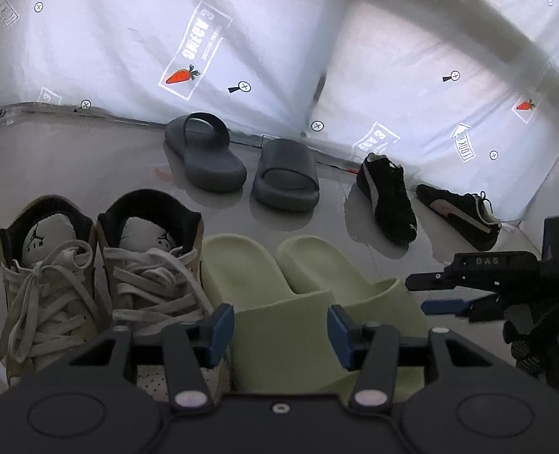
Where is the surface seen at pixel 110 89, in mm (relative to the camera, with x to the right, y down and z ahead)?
(-389, -320, 577)

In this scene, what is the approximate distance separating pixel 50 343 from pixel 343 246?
404mm

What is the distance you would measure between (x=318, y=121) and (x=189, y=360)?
0.669 m

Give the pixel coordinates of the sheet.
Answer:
(112, 52)

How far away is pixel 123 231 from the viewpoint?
240 mm

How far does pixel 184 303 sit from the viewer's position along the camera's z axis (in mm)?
205

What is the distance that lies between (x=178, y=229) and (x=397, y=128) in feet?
2.035

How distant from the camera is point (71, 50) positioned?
50.1cm

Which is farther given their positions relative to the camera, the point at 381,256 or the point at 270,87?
the point at 270,87

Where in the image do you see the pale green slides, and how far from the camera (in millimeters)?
[297, 283], 308 millimeters

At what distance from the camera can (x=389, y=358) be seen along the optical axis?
74 mm

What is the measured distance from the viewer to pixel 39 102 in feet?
1.851

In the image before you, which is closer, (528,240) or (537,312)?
(537,312)

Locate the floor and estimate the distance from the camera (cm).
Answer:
(317,221), 50.4 cm

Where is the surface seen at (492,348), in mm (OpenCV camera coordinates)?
(331, 187, 364)

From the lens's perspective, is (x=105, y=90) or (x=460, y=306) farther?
(x=105, y=90)

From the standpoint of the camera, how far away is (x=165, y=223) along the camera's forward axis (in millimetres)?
269

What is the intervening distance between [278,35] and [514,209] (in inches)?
36.58

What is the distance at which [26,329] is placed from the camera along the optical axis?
0.464 feet

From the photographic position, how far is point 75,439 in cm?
3.8
